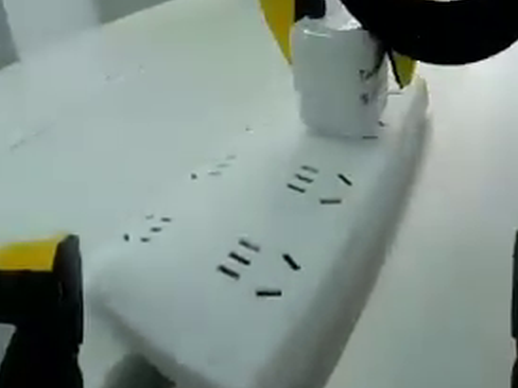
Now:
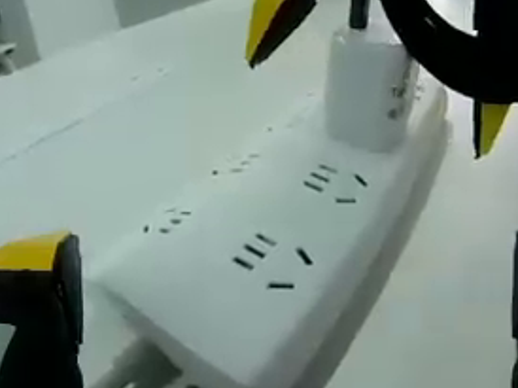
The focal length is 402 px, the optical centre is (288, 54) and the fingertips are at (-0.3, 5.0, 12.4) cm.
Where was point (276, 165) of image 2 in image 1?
[257, 167]
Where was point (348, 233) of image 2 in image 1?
[335, 236]
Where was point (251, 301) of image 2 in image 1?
[240, 310]
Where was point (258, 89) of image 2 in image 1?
[234, 87]
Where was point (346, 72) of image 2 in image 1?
[314, 63]
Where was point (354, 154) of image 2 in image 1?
[335, 152]
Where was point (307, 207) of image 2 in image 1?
[290, 210]
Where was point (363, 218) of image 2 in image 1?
[349, 220]
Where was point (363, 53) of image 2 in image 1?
[328, 41]
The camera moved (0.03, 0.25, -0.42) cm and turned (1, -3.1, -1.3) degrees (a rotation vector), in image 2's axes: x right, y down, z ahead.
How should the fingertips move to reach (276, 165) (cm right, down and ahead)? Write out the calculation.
In image 1: (257, 167)
Lens distortion: small
Corrected for the turn = (257, 167) rotated by (-1, 3.1, 1.3) degrees = (276, 174)
Parallax in y = 174 - 165 = 9 px, too small to triangulate
Depth by eye ~ 17.0 cm
Right of the camera = (x - centre x) * depth / focal length = (276 - 288) * 17.0 / 402 = -0.5 cm
Down from the camera = (y - centre y) * depth / focal length = (165 - 54) * 17.0 / 402 = 4.7 cm
From the fingertips = (right, down, depth) - fingertips = (-0.5, 4.7, 17.0) - (-0.3, 5.0, 12.4) = (-0.2, -0.3, 4.6) cm
Is that point where the fingertips would close? no
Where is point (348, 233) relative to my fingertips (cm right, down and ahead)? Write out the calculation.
In image 1: (335, 236)
Lens distortion: noticeable, but triangulation still works here
Corrected for the turn = (335, 236) rotated by (-1, 3.1, 1.3) degrees = (353, 247)
Parallax in y = 247 - 233 = 14 px
Pixels from centre = 247 - 54 = 193 px
Depth = (focal length * move down - pixels from centre * move ahead) / parallax = (402 * 0.25 - 193 * (-0.42)) / 14 = (100.5 - (-81.06)) / 14 = 181.56 / 14 = 13.0 cm
Right of the camera ~ 2.1 cm
Down from the camera ~ 6.2 cm
From the fingertips = (right, down, depth) - fingertips = (2.1, 6.2, 13.0) - (-0.3, 5.0, 12.4) = (2.4, 1.2, 0.6) cm
Is that point where the fingertips would close? maybe
